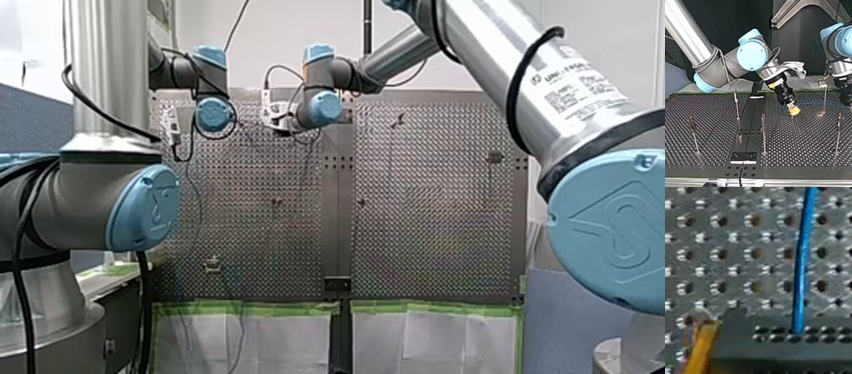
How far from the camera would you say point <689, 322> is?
0.33 m
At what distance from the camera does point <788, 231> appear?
0.32 m
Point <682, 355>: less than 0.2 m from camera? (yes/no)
No
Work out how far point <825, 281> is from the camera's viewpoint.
0.32 m
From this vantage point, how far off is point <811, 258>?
0.32 m
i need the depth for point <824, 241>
0.32 m
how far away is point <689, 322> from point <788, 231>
0.08 m
